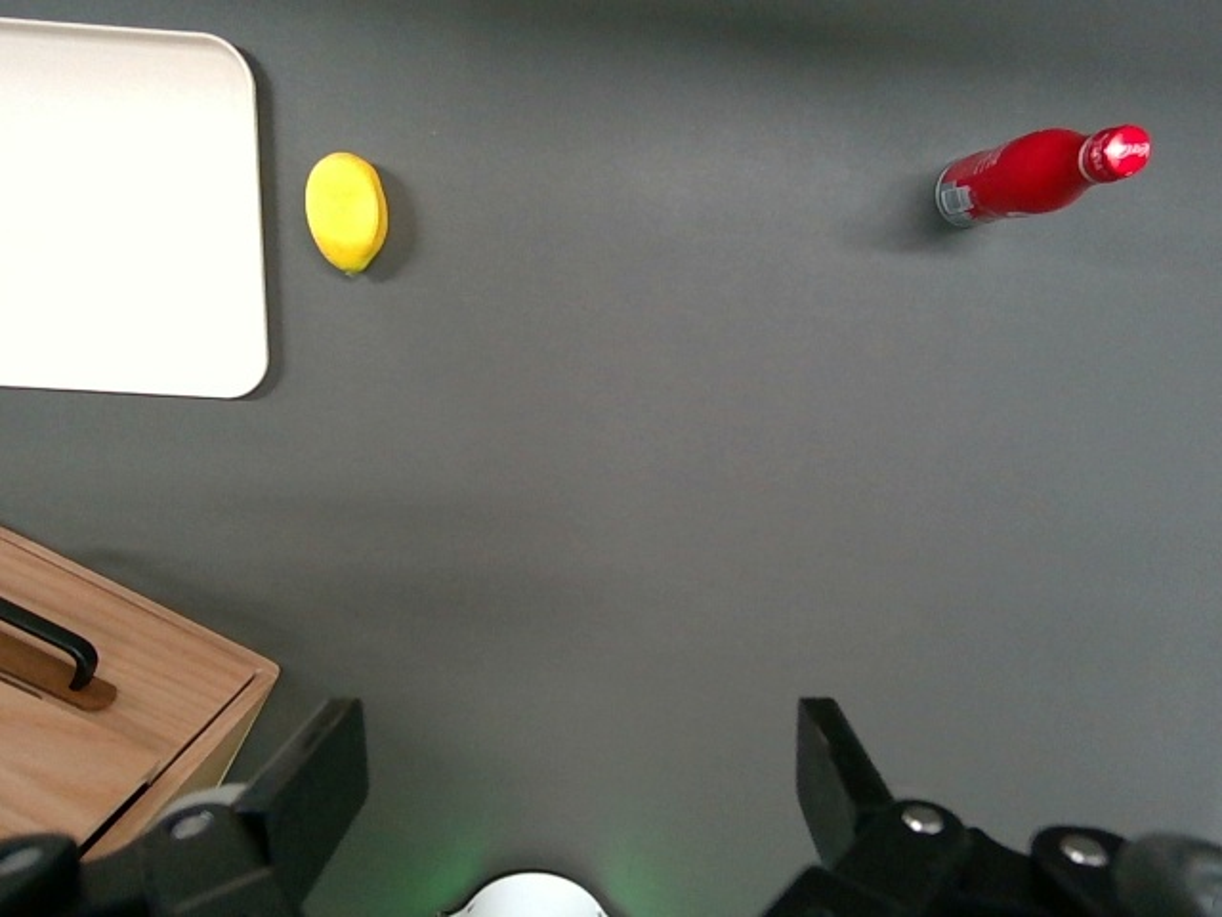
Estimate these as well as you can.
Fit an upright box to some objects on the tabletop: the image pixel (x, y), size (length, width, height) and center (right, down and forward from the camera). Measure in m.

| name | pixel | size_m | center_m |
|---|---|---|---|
| red bottle | [1043, 170] | [0.048, 0.035, 0.196] | [0.271, -0.188, 0.488] |

